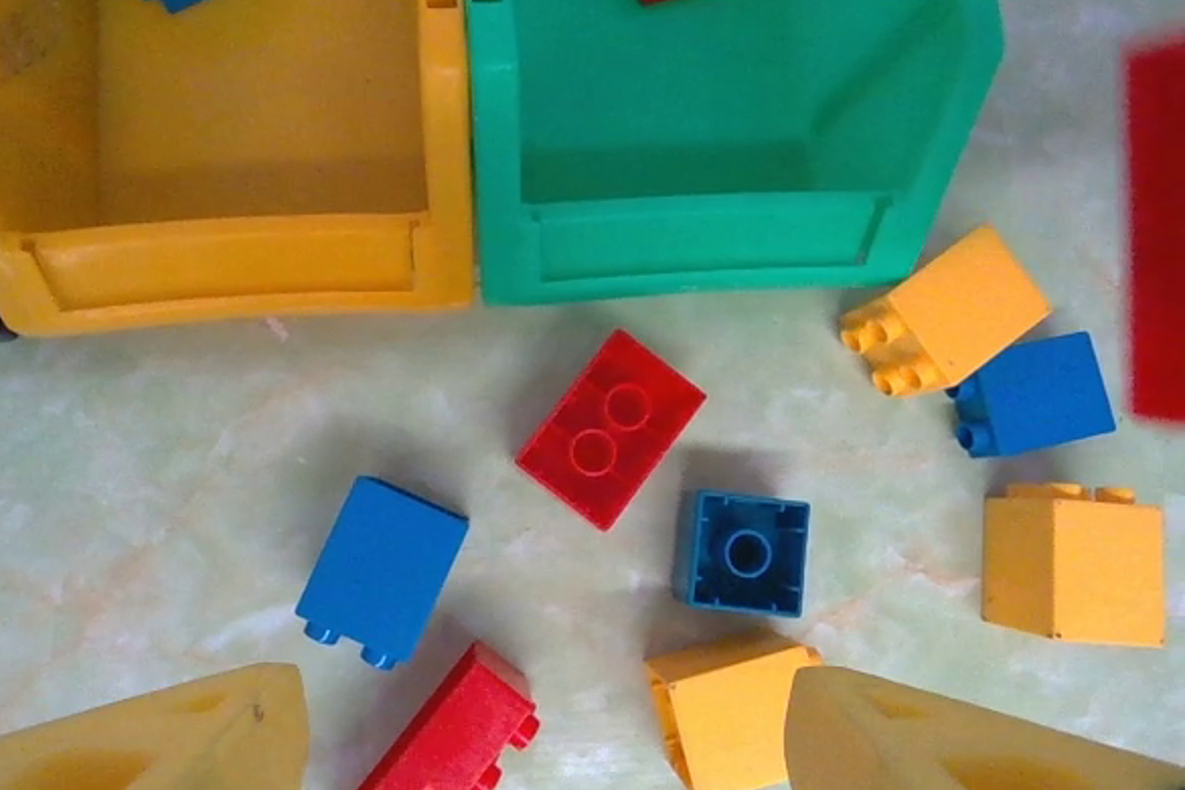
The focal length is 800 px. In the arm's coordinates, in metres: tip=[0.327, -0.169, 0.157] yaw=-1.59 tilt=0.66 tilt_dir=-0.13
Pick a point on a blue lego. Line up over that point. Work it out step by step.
Blue lego: at (389, 549)
Where the gripper would land: (505, 577)
Offset right in the picture ~ -0.031 m
Offset up in the picture ~ 0.008 m
Picture right, in the arm's axes = (cos(yaw), sin(yaw)) = (cos(-1.59), sin(-1.59)) = (-0.019, -1.000)
Picture up, in the arm's axes = (-sin(yaw), cos(yaw)) = (1.000, -0.019)
Move = offset right * picture right + offset up * picture up = -0.031 * (-0.019, -1.000) + 0.008 * (1.000, -0.019) = (0.009, 0.031) m
New position = tip + move = (0.327, -0.169) + (0.009, 0.031) = (0.336, -0.138) m
Length of the move = sqrt(0.009**2 + 0.031**2) = 0.032 m
Lined up to begin with (within 0.02 m)? 0.032 >= 0.02, so no
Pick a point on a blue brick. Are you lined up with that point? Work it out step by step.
Blue brick: at (742, 547)
Where the gripper would land: (505, 577)
Offset right in the picture ~ 0.067 m
Offset up in the picture ~ 0.010 m
Picture right, in the arm's axes = (cos(yaw), sin(yaw)) = (cos(-1.59), sin(-1.59)) = (-0.019, -1.000)
Picture up, in the arm's axes = (-sin(yaw), cos(yaw)) = (1.000, -0.019)
Move = offset right * picture right + offset up * picture up = 0.067 * (-0.019, -1.000) + 0.010 * (1.000, -0.019) = (0.009, -0.067) m
New position = tip + move = (0.327, -0.169) + (0.009, -0.067) = (0.336, -0.236) m
Length of the move = sqrt(0.009**2 + (-0.067)**2) = 0.068 m
Lined up (within 0.02 m)? 0.068 >= 0.02, so no
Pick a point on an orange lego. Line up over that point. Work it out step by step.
Orange lego: at (971, 300)
Where the gripper would land: (505, 577)
Offset right in the picture ~ 0.127 m
Offset up in the picture ~ 0.079 m
Picture right, in the arm's axes = (cos(yaw), sin(yaw)) = (cos(-1.59), sin(-1.59)) = (-0.019, -1.000)
Picture up, in the arm's axes = (-sin(yaw), cos(yaw)) = (1.000, -0.019)
Move = offset right * picture right + offset up * picture up = 0.127 * (-0.019, -1.000) + 0.079 * (1.000, -0.019) = (0.077, -0.129) m
New position = tip + move = (0.327, -0.169) + (0.077, -0.129) = (0.404, -0.298) m
Length of the move = sqrt(0.077**2 + (-0.129)**2) = 0.150 m
Lined up to begin with (within 0.02 m)? 0.150 >= 0.02, so no
